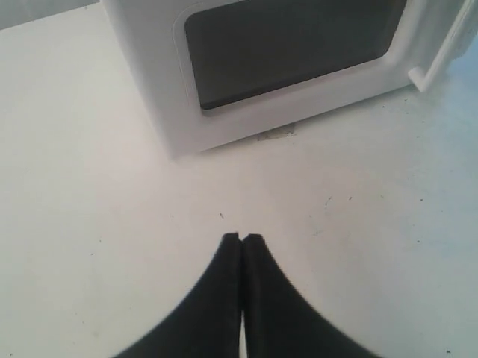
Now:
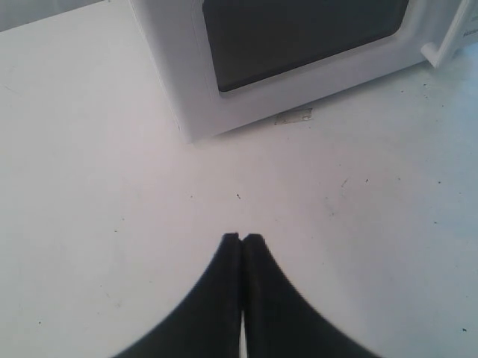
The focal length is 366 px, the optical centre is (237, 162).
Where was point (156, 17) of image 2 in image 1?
[137, 36]
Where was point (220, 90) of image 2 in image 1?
[203, 108]
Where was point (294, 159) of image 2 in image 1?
[278, 177]
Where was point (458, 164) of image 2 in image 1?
[441, 183]
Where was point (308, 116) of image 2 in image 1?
[292, 132]
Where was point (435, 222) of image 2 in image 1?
[419, 242]
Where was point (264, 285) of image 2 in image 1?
on the gripper
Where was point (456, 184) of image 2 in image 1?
[439, 203]
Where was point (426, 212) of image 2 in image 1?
[410, 232]
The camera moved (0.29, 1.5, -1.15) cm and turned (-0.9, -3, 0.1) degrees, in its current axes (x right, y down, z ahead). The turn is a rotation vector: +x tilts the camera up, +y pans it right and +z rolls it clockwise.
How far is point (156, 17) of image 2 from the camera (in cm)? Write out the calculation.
Same point in image 1: (137, 36)
Lens distortion: small
Corrected for the turn = (137, 36) rotated by (0.9, 3, -0.1) degrees = (157, 31)
Disparity in y = 31 - 17 = 14 px
Pixels from centre = 31 - 162 = -131 px
Depth = (focal length * move down - pixels from centre * move ahead) / disparity = (366 * 1.5 - (-131) * (-1.15)) / 14 = (549 - 150.65) / 14 = 398.35 / 14 = 28.5 cm
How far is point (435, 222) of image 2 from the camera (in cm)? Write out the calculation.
Same point in image 1: (419, 242)
Lens distortion: small
Corrected for the turn = (419, 242) rotated by (0.9, 3, -0.1) degrees = (443, 238)
Disparity in y = 238 - 222 = 16 px
Pixels from centre = 238 - 162 = 76 px
Depth = (focal length * move down - pixels from centre * move ahead) / disparity = (366 * 1.5 - 76 * (-1.15)) / 16 = (549 - (-87.4)) / 16 = 636.4 / 16 = 39.8 cm
